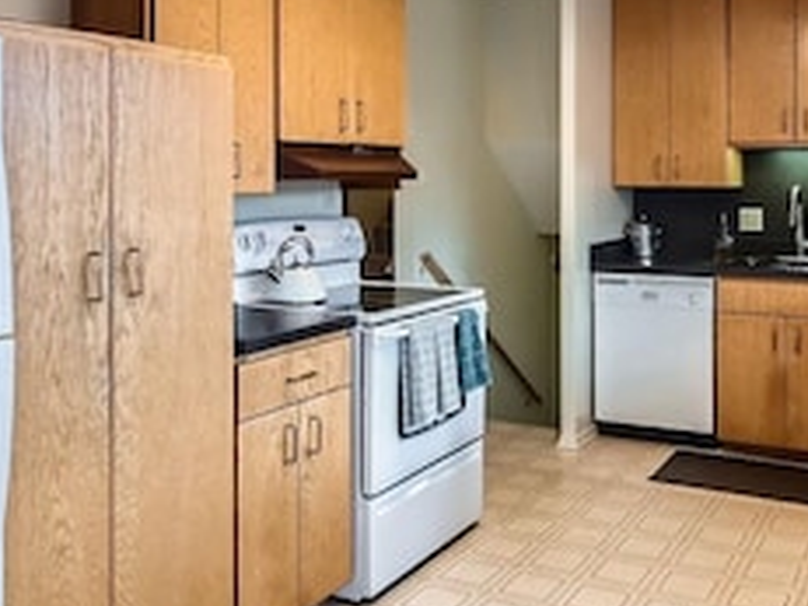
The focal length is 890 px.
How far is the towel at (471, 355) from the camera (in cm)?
332.2
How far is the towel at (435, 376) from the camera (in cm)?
306.8
